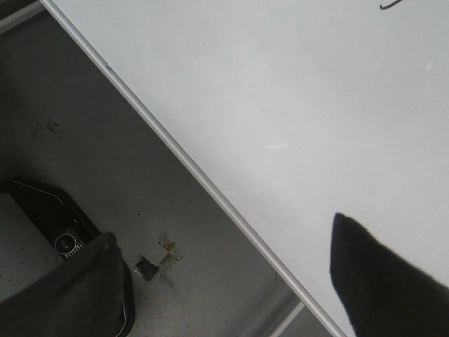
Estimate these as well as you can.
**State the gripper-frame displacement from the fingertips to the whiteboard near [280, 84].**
right 5.3 cm / up 2.0 cm / forward 25.7 cm

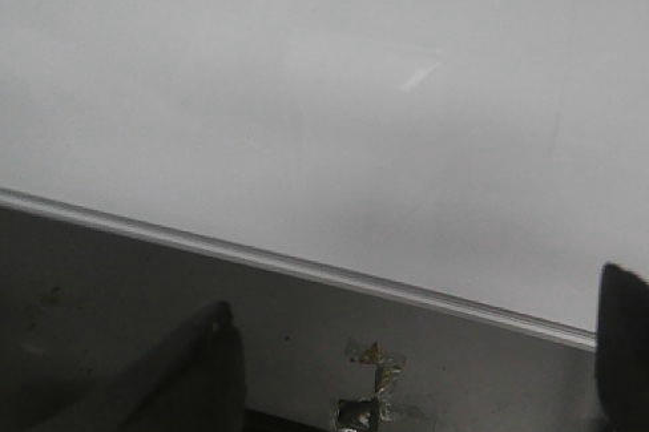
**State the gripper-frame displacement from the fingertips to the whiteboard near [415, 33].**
left 0.2 cm / up 2.3 cm / forward 19.5 cm

